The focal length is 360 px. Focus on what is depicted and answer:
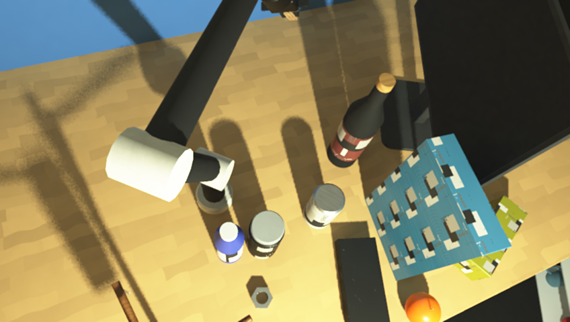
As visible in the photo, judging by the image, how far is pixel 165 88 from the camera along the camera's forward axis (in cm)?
92.3

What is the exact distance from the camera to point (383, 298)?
746 millimetres

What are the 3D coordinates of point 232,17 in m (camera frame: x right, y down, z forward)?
(-0.074, -0.201, 0.510)

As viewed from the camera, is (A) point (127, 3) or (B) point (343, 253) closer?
(B) point (343, 253)

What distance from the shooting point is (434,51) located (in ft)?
2.85

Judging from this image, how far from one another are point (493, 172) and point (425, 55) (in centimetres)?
41.3

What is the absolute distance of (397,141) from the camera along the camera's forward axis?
934mm

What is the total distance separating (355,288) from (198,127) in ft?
1.69

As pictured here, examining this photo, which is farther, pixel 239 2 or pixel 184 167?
pixel 239 2

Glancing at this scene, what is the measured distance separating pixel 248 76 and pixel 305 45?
199 millimetres

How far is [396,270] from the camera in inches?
30.81

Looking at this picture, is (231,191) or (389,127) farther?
(389,127)

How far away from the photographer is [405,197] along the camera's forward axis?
686 millimetres

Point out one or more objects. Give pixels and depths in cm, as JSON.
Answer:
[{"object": "nut", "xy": [267, 293], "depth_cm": 73.2}, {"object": "box", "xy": [434, 211], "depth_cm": 60.7}, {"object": "bottle", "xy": [359, 124], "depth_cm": 72.0}]

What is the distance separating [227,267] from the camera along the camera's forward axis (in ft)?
2.50

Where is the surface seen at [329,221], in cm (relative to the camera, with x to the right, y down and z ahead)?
(9.3, 12.9, 77.2)

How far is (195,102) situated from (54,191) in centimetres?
54.4

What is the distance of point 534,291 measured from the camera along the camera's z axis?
5.296 feet
